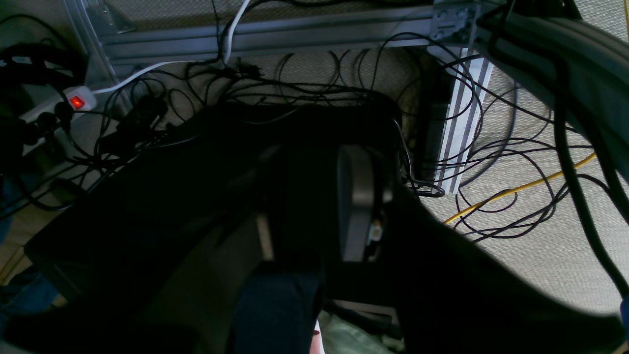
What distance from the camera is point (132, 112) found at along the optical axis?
25.14 inches

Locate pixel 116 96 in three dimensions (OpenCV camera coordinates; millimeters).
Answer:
(-493, -203, 644)

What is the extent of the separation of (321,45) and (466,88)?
0.292 meters

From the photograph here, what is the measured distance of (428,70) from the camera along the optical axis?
552 millimetres

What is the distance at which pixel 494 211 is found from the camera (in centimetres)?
69.9

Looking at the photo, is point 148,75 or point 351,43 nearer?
point 351,43

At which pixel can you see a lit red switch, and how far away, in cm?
(77,102), 58.0 cm

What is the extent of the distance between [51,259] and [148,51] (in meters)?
0.488

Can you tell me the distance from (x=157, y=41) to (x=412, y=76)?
1.835 ft

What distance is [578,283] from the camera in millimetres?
752

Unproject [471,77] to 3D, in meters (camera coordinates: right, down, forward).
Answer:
(0.281, -0.189, 0.490)

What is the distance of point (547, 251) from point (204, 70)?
1.027 meters

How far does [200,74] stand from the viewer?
0.668 meters

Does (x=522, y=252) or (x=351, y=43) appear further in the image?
(x=522, y=252)

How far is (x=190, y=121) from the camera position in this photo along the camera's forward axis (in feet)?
2.012

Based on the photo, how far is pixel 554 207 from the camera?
2.094 ft

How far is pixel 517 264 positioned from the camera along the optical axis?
0.767 meters
